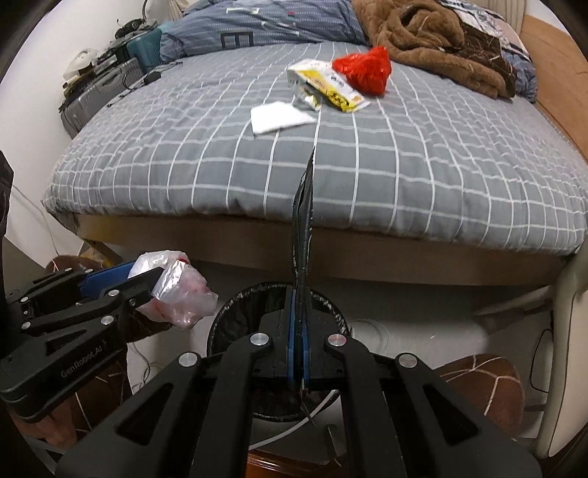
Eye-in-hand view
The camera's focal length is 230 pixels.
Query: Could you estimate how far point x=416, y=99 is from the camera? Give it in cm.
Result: 34.1
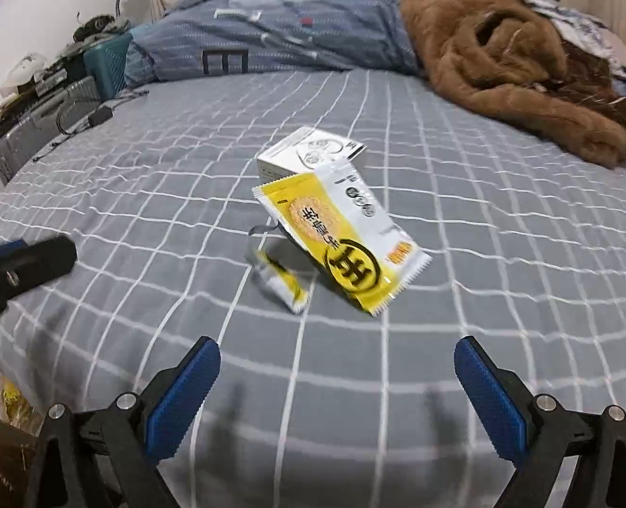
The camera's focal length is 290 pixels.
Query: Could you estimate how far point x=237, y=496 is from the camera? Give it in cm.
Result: 10.9
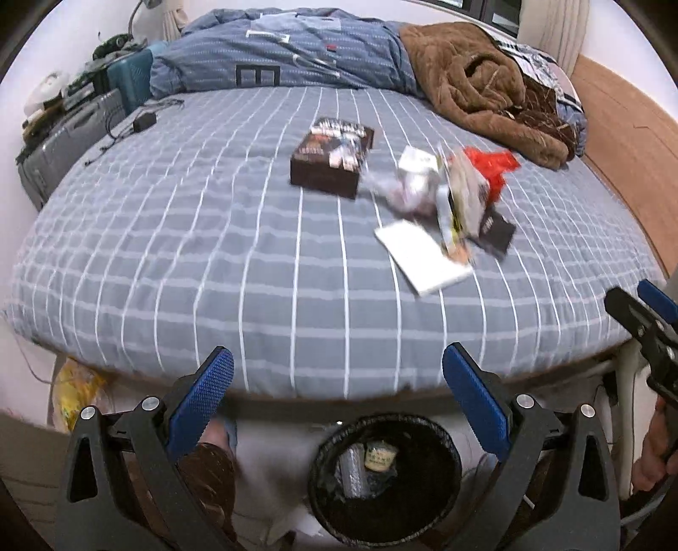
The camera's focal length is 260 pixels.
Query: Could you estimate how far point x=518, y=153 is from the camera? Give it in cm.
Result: 55.1
